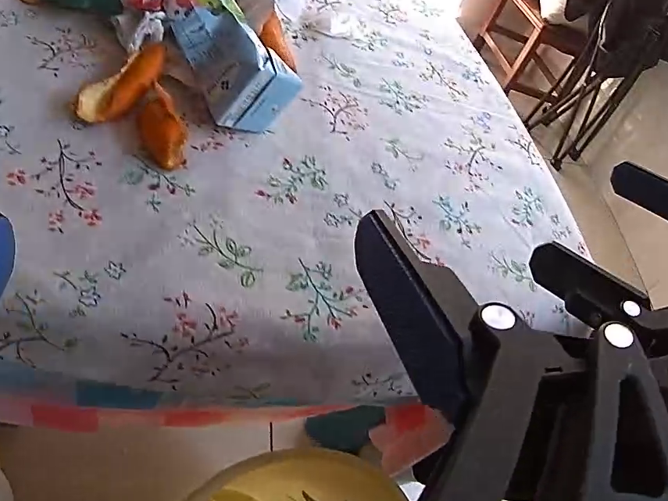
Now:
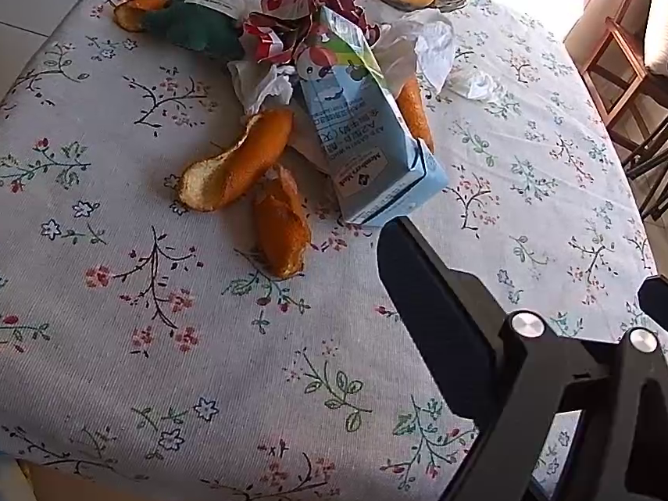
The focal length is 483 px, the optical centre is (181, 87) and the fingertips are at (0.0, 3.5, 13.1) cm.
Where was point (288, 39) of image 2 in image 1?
out of view
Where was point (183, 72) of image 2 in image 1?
[76, 30]
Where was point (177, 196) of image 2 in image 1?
[76, 114]
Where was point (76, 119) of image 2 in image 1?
out of view
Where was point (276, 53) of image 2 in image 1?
[148, 2]
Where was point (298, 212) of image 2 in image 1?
[174, 115]
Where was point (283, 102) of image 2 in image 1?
[156, 39]
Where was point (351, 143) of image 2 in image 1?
[213, 60]
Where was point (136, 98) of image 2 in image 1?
[38, 50]
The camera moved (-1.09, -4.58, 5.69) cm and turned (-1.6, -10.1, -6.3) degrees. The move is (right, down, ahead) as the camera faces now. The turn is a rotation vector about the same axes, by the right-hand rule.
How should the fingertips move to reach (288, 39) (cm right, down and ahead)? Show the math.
Match in image 1: out of view, so can't triangulate
Depth by eye ≈ 25.8 cm
Right of the camera = (x − centre x) × depth / focal length = (288 − 181) × 25.8 / 483 = 5.7 cm
Down from the camera = (y − centre y) × depth / focal length = (39 − 87) × 25.8 / 483 = -2.6 cm
From the fingertips = (right, down, depth) − fingertips = (5.7, -2.6, 25.8) − (0.0, 3.5, 13.1) = (5.7, -6.1, 12.7) cm
Between the fingers? no
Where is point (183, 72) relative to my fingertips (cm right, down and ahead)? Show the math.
Match in image 1: (76, 30)
Lens distortion: small
Without the rotation = (76, 30) rotated by (1.6, 10.1, 6.3) degrees = (170, 11)
Shift in y = 11 − 72 = -61 px
Pixels from centre = 11 − 87 = -76 px
Depth = (focal length × move down − pixels from centre × move ahead) / shift = (483 × (-4.58) − (-76) × 5.69) / (-61) = (-2212.14 − (-432.44)) / (-61) = -1779.7 / (-61) = 29.2 cm
Right of the camera = (x − centre x) × depth / focal length = (183 − 181) × 29.2 / 483 = 0.1 cm
Down from the camera = (y − centre y) × depth / focal length = (72 − 87) × 29.2 / 483 = -0.9 cm
From the fingertips = (right, down, depth) − fingertips = (0.1, -0.9, 29.2) − (0.0, 3.5, 13.1) = (0.1, -4.4, 16.1) cm
Between the fingers? no
